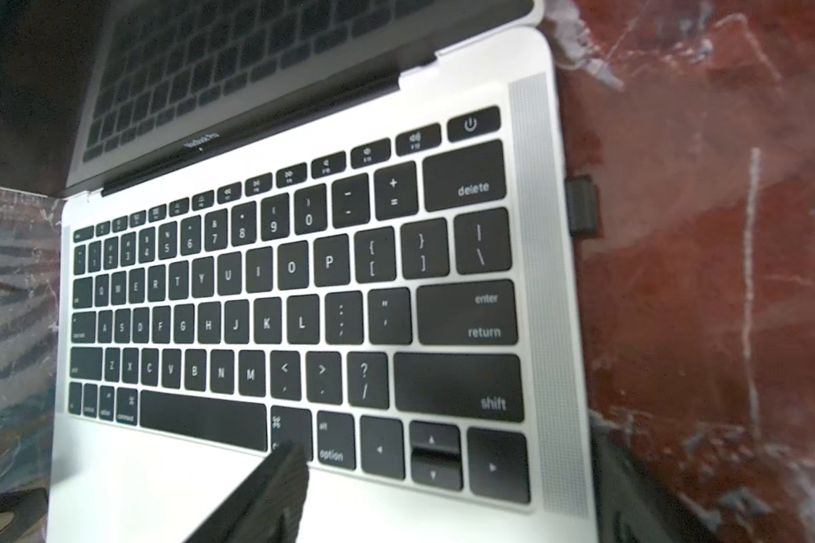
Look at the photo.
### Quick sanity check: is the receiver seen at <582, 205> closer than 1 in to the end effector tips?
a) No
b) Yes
a) No

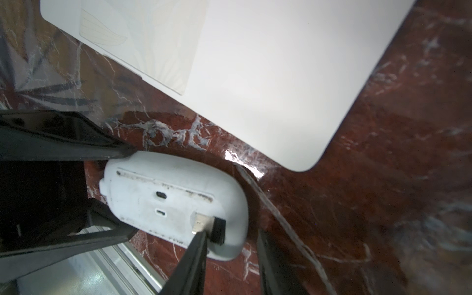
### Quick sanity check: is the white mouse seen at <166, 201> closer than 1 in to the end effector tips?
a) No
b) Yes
a) No

